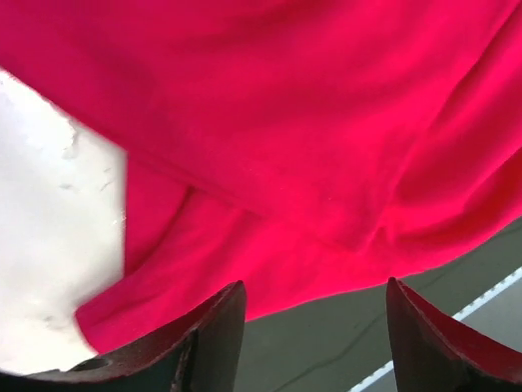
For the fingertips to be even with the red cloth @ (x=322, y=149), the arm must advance 8 centimeters.
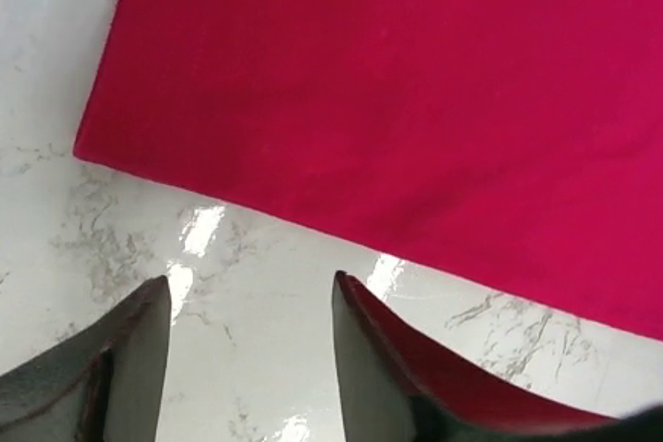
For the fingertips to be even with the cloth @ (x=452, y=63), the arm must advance 7 centimeters.
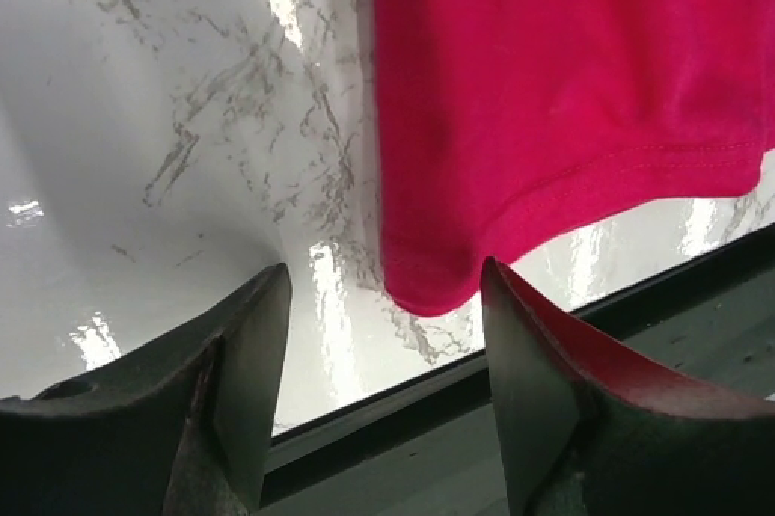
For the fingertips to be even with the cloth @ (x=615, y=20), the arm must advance 5 centimeters.
